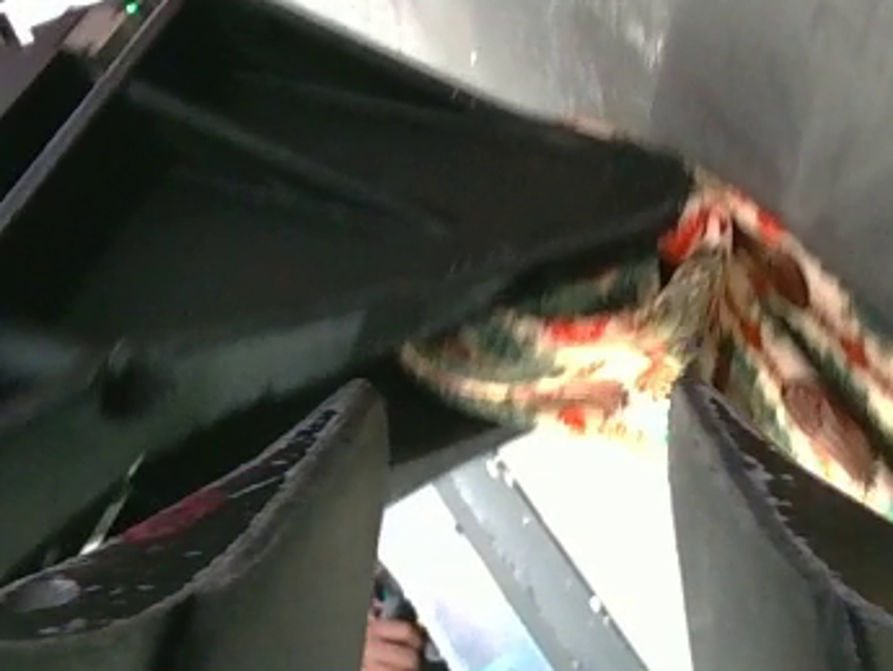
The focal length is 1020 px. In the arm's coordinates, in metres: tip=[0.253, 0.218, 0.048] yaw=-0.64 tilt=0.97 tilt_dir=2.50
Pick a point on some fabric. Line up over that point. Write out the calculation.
Fabric: at (736, 304)
Spot straight below the gripper: (528, 400)
Error right in the image: about 0.007 m
Error up in the image: about 0.008 m
Image right, in the arm's axes = (cos(yaw), sin(yaw)) = (cos(-0.64), sin(-0.64)) = (0.802, -0.597)
Image up, in the arm's axes = (-sin(yaw), cos(yaw)) = (0.597, 0.802)
Move = error right * image right + error up * image up = 0.007 * (0.802, -0.597) + 0.008 * (0.597, 0.802) = (0.010, 0.002) m
Goal = tip + move = (0.253, 0.218) + (0.010, 0.002) = (0.263, 0.220) m
Distance to move = sqrt(0.010^2 + 0.002^2) = 0.010 m
Lined up before the move (within 0.02 m)? 0.010 < 0.02, so yes
